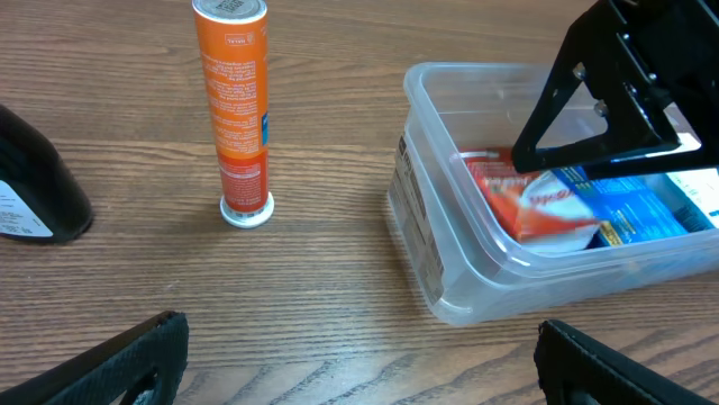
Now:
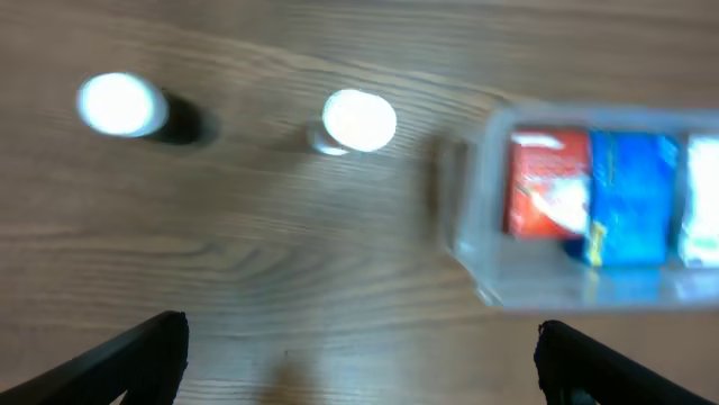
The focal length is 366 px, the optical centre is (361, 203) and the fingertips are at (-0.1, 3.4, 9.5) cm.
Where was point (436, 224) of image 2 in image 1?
[412, 289]
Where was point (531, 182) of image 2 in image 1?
[499, 184]
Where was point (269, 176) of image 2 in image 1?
[171, 265]
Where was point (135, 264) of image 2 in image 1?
out of view
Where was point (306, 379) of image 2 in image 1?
out of view
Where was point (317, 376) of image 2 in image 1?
out of view
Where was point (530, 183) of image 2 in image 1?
[500, 185]
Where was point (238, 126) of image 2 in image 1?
[127, 214]
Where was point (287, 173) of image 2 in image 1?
[194, 259]
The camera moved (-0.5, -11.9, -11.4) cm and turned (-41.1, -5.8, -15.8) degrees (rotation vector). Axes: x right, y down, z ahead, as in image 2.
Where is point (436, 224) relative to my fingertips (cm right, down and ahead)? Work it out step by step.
Match in image 1: (412, 289)
Lens distortion: small
Without the rotation = (412, 289) rotated by (41.1, 5.8, 15.8) degrees = (470, 31)
Shift in y = 31 − 224 = -193 px
Pixels from centre = 31 − 203 = -172 px
Depth = (focal length × move down − pixels from centre × move ahead) / shift = (366 × (-11.9) − (-172) × (-11.4)) / (-193) = (-4355.4 − 1960.8) / (-193) = -6316.2 / (-193) = 32.7 cm
Right of the camera = (x − centre x) × depth / focal length = (436 − 361) × 32.7 / 366 = 6.7 cm
Down from the camera = (y − centre y) × depth / focal length = (224 − 203) × 32.7 / 366 = 1.9 cm
From the fingertips = (right, down, depth) − fingertips = (6.7, 1.9, 32.7) − (-0.1, 3.4, 9.5) = (6.8, -1.5, 23.2) cm
Is that point where the fingertips would close? no
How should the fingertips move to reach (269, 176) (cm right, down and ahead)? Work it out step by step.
Match in image 1: (171, 265)
Lens distortion: small
Without the rotation = (171, 265) rotated by (41.1, 5.8, 15.8) degrees = (213, -77)
Shift in y = -77 − 176 = -253 px
Pixels from centre = -77 − 203 = -280 px
Depth = (focal length × move down − pixels from centre × move ahead) / shift = (366 × (-11.9) − (-280) × (-11.4)) / (-253) = (-4355.4 − 3192) / (-253) = -7547.4 / (-253) = 29.8 cm
Right of the camera = (x − centre x) × depth / focal length = (269 − 361) × 29.8 / 366 = -7.5 cm
Down from the camera = (y − centre y) × depth / focal length = (176 − 203) × 29.8 / 366 = -2.2 cm
From the fingertips = (right, down, depth) − fingertips = (-7.5, -2.2, 29.8) − (-0.1, 3.4, 9.5) = (-7.4, -5.6, 20.3) cm
Is that point where the fingertips would close? no
